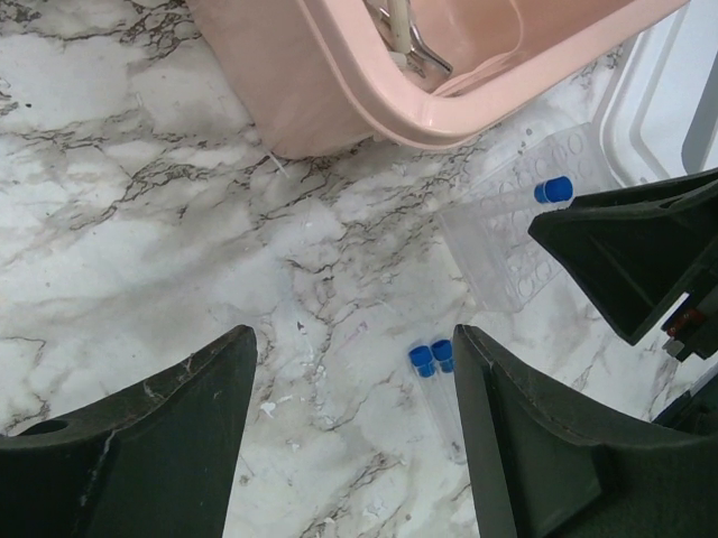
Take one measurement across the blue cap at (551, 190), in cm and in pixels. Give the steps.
Real size ≈ 2.0 cm
Edges: (534, 193), (572, 187)
Size in the image = √((572 − 534)² + (193 − 187)²) = 38 px
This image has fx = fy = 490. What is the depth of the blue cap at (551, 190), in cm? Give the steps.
Distance = focal length × real size ÷ size in the image = 490 × 2.0 ÷ 38 = 25.8 cm
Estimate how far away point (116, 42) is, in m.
0.23
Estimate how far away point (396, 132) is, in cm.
13.9
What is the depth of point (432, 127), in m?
0.14
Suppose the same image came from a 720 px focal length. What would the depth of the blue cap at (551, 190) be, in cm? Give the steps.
Distance = focal length × real size ÷ size in the image = 720 × 2.0 ÷ 38 = 37.9 cm
